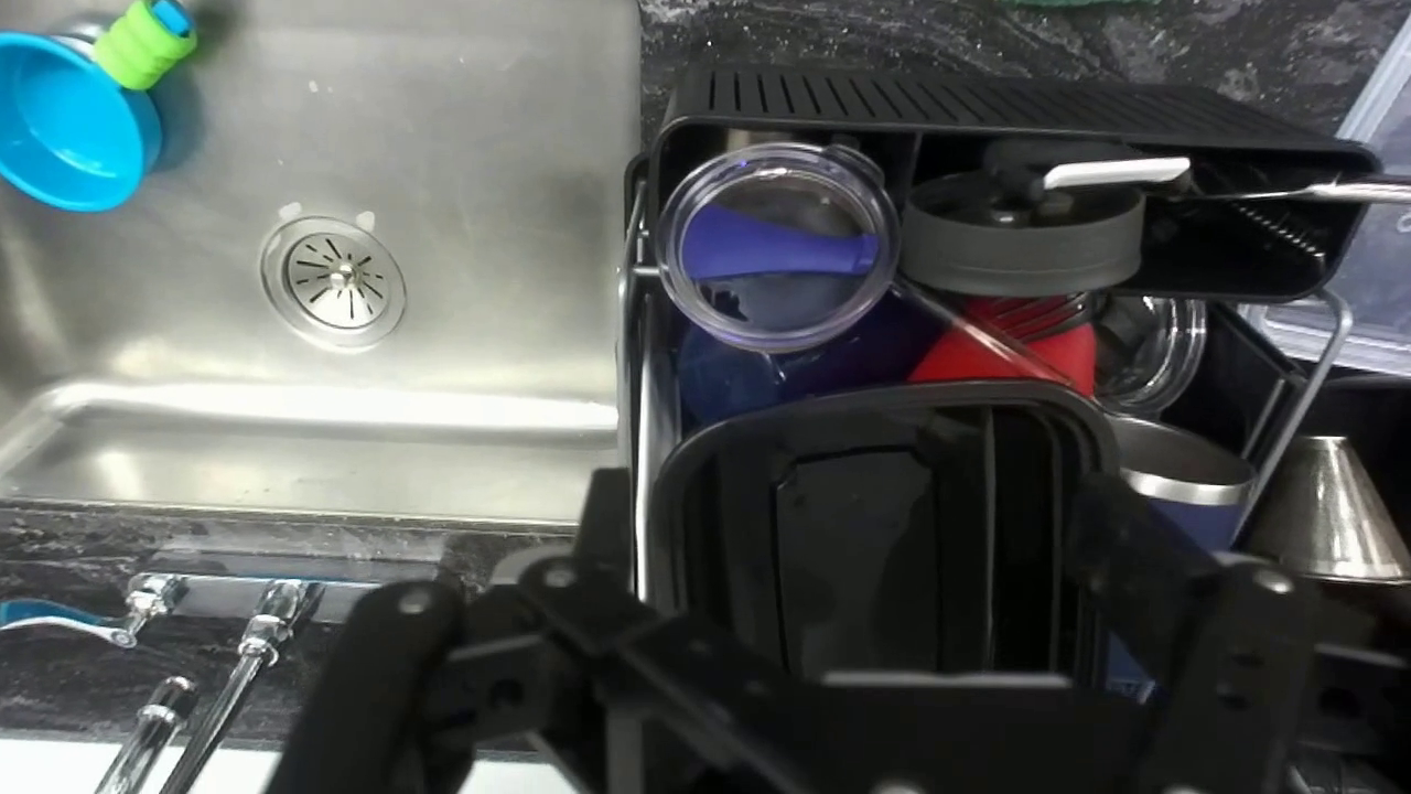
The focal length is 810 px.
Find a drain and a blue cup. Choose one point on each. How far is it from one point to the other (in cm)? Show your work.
Drain: pixel (335, 288), depth ≈ 66.5 cm
Blue cup: pixel (1193, 478), depth ≈ 32.3 cm
Difference in the image plane ≈ 51.4 cm
Depth difference = 66.5 − 32.3 = 34.2 cm
Straight-line distance = √(difference in the image plane² + depth difference²) = √(51.4² + 34.2²) = 61.7 cm
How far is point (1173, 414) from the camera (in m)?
0.40
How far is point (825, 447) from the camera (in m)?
0.30
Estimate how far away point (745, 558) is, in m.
0.32
